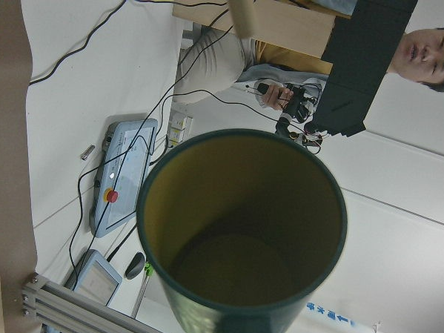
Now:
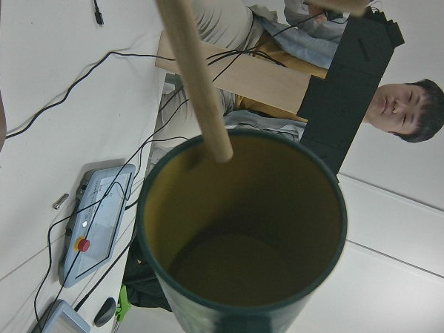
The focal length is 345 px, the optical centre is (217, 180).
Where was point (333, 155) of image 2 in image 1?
[358, 100]
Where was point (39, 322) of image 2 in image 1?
[75, 269]
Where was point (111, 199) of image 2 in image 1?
[135, 152]
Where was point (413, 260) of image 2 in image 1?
[440, 217]
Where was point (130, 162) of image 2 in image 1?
[152, 115]
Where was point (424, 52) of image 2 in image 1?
out of view
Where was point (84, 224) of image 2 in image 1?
[112, 176]
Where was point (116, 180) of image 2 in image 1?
[139, 134]
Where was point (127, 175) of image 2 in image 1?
[150, 129]
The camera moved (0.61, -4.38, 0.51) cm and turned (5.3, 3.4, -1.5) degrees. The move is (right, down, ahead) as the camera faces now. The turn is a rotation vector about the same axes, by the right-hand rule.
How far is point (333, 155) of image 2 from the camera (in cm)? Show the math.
Match in image 1: (358, 100)
Lens distortion: small
With the camera's turn undone = (358, 100) rotated by (-5.3, -3.4, 1.5) degrees = (334, 138)
Disparity in y = 138 - 155 = -17 px
Pixels from centre = 138 - 180 = -42 px
Depth = (focal length × move down - pixels from centre × move ahead) / disparity = (345 × (-4.38) - (-42) × 0.51) / (-17) = (-1511.1 - (-21.42)) / (-17) = -1489.68 / (-17) = 87.6 cm
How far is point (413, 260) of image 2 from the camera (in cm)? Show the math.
Match in image 1: (440, 217)
Lens distortion: small
With the camera's turn undone = (440, 217) rotated by (-5.3, -3.4, 1.5) degrees = (414, 253)
Disparity in y = 253 - 260 = -7 px, too small to triangulate
Estimated depth ≈ 228.4 cm
